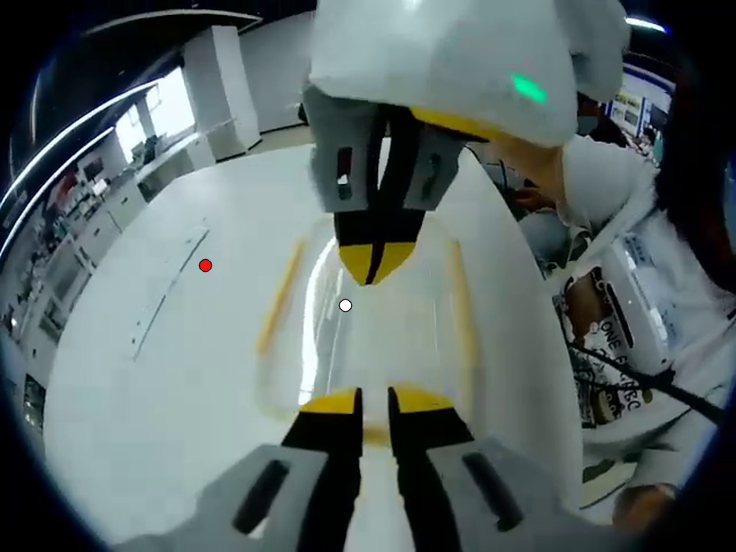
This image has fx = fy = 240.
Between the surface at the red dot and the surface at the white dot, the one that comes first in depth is the surface at the white dot.
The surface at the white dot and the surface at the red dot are 25.3 cm apart.
